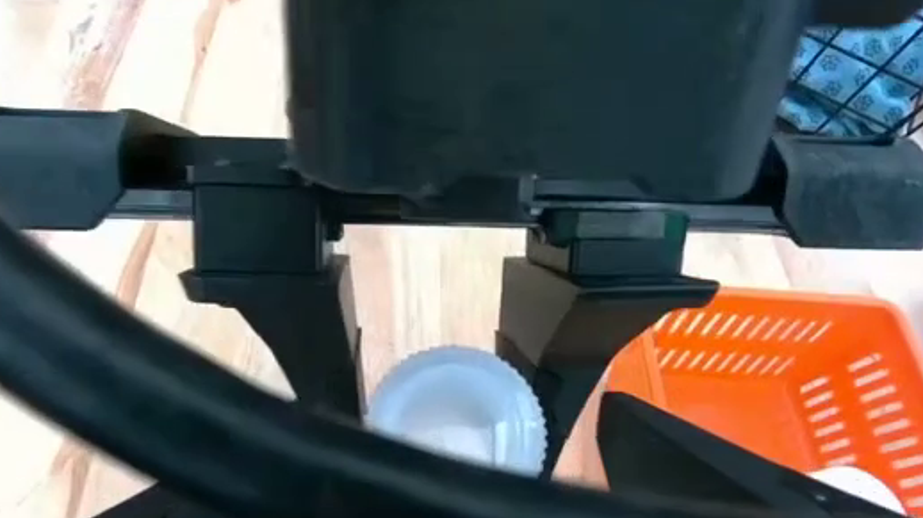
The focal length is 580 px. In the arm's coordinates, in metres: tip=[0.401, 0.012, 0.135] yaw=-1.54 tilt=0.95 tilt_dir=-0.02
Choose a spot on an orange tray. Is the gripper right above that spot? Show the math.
Orange tray: pixel (790, 369)
Where the gripper would land: (458, 416)
Offset right in the image ~ 0.175 m
Offset up in the image ~ 0.080 m
Image right, in the arm's axes = (cos(yaw), sin(yaw)) = (cos(-1.54), sin(-1.54)) = (0.031, -1.000)
Image up, in the arm's axes = (-sin(yaw), cos(yaw)) = (1.000, 0.031)
Move = offset right * image right + offset up * image up = 0.175 * (0.031, -1.000) + 0.080 * (1.000, 0.031) = (0.085, -0.173) m
Goal = tip + move = (0.401, 0.012) + (0.085, -0.173) = (0.486, -0.161) m
Distance to move = sqrt(0.085**2 + (-0.173)**2) = 0.193 m
Lined up (within 0.02 m)? 0.193 >= 0.02, so no
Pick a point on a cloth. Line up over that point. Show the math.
Cloth: pixel (838, 73)
Where the gripper would land: (458, 416)
Offset right in the image ~ 0.241 m
Offset up in the image ~ 0.248 m
Image right, in the arm's axes = (cos(yaw), sin(yaw)) = (cos(-1.54), sin(-1.54)) = (0.031, -1.000)
Image up, in the arm's axes = (-sin(yaw), cos(yaw)) = (1.000, 0.031)
Move = offset right * image right + offset up * image up = 0.241 * (0.031, -1.000) + 0.248 * (1.000, 0.031) = (0.255, -0.233) m
Goal = tip + move = (0.401, 0.012) + (0.255, -0.233) = (0.656, -0.221) m
Distance to move = sqrt(0.255**2 + (-0.233)**2) = 0.345 m
Lined up before moving (within 0.02 m)? 0.345 >= 0.02, so no
